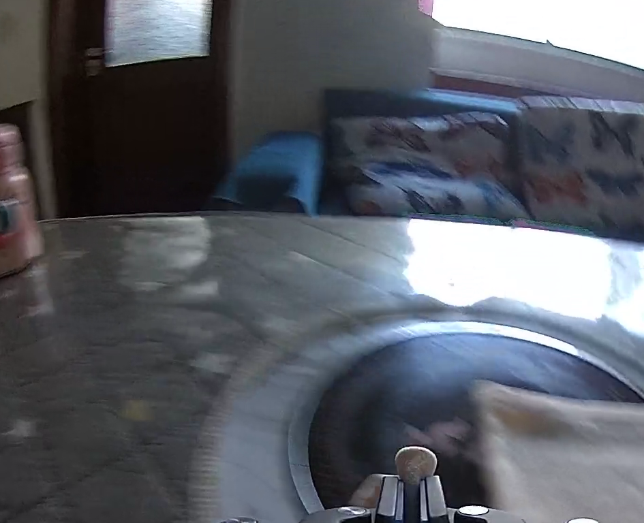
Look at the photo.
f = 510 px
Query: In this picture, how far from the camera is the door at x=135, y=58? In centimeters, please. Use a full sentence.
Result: From where the picture was taken, the door at x=135, y=58 is about 216.9 cm away.
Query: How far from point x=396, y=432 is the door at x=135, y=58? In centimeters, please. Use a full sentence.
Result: The segment joining the door at x=135, y=58 and point x=396, y=432 has a length of 239.0 cm.
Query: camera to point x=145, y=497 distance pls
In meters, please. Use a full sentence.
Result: The estimated depth of point x=145, y=497 from the camera is 0.212 m.
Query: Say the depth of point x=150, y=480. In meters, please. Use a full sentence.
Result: Looking through the camera, point x=150, y=480 is about 0.222 m away.
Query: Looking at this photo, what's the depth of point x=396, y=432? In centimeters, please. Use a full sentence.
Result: The z-distance from the camera to point x=396, y=432 is 25.7 cm.
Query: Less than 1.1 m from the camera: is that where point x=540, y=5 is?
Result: no
